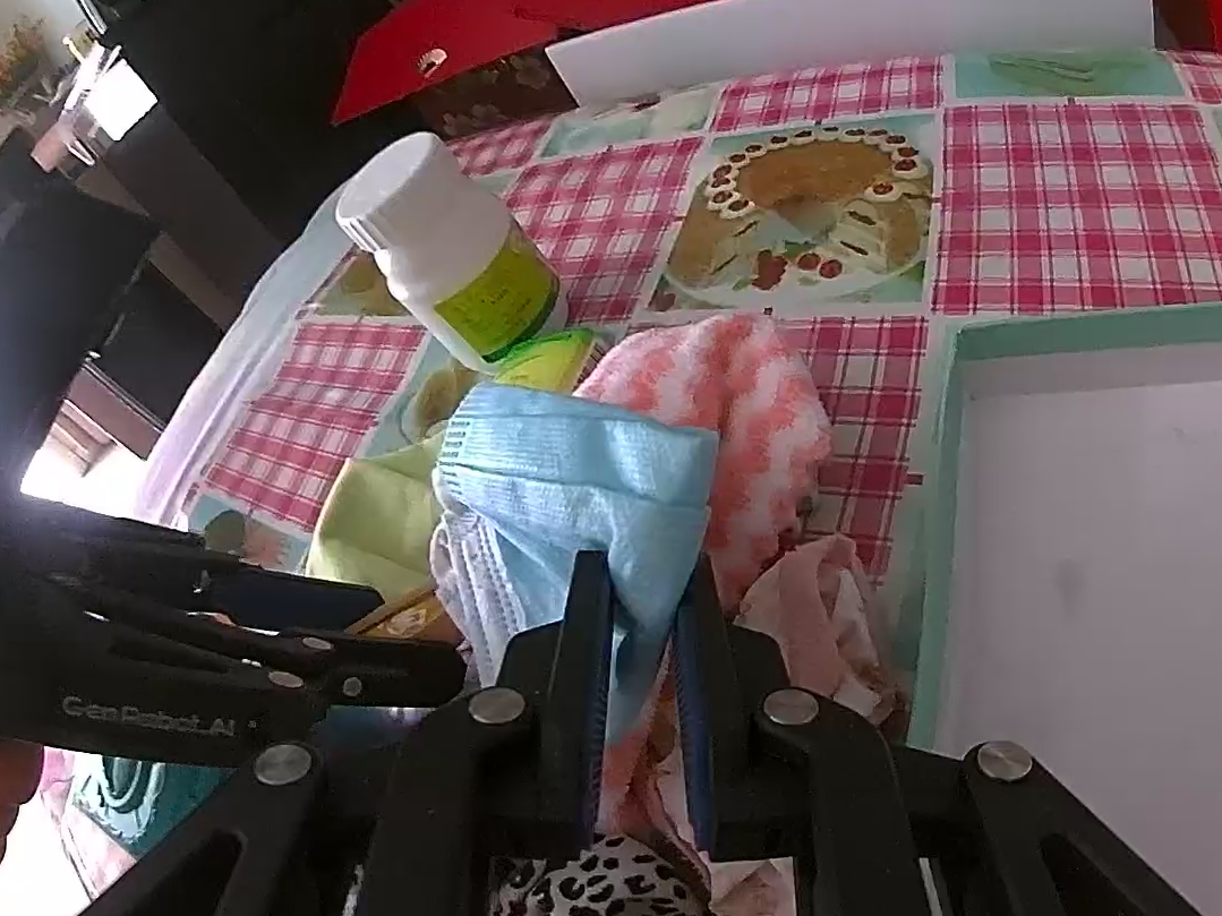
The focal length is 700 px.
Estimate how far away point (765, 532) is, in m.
0.173
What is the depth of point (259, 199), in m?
0.651
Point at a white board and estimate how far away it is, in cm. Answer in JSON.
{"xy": [1045, 1], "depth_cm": 28.7}
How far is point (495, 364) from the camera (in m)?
0.292
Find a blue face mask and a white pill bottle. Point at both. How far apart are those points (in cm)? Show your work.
Blue face mask: at (517, 497), depth ≈ 13.4 cm
White pill bottle: at (453, 257), depth ≈ 25.3 cm
Difference in the image plane ≈ 8.4 cm
Depth difference = 25.3 − 13.4 = 11.9 cm
Distance = √(difference in the image plane² + depth difference²) = √(8.4² + 11.9²) = 14.6 cm
